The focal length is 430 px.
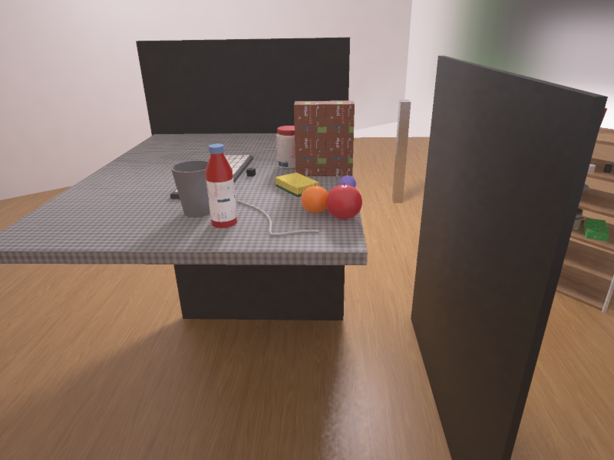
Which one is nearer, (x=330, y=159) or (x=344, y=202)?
(x=344, y=202)

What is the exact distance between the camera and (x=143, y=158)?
1.428 m

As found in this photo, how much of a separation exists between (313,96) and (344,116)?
22.02 inches

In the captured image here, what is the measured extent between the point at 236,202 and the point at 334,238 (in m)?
0.302

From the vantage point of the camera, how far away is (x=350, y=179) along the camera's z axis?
107.8 cm

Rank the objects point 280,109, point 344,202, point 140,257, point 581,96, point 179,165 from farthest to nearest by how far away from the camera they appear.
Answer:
1. point 280,109
2. point 179,165
3. point 344,202
4. point 140,257
5. point 581,96

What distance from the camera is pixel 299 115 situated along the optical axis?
1.156 meters

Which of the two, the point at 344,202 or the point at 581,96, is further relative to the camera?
the point at 344,202

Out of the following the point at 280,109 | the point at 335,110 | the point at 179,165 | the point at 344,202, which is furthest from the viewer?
the point at 280,109

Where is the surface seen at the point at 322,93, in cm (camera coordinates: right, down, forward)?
(6.0, -52.3, 165.9)

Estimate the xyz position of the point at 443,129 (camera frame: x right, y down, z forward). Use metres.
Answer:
(0.481, -0.354, 1.534)

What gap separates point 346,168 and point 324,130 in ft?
0.401

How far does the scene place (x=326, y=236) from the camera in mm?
875

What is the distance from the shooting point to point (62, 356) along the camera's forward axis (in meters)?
1.910

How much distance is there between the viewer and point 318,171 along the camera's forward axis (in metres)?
1.220

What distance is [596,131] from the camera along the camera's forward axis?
27.29 inches

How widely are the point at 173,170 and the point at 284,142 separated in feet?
1.343

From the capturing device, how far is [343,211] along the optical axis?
0.913 metres

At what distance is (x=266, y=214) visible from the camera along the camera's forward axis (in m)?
0.970

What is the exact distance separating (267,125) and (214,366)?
1027mm

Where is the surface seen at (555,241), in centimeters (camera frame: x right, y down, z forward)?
(44.9, 2.0, 78.6)

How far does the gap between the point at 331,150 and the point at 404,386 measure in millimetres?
1038
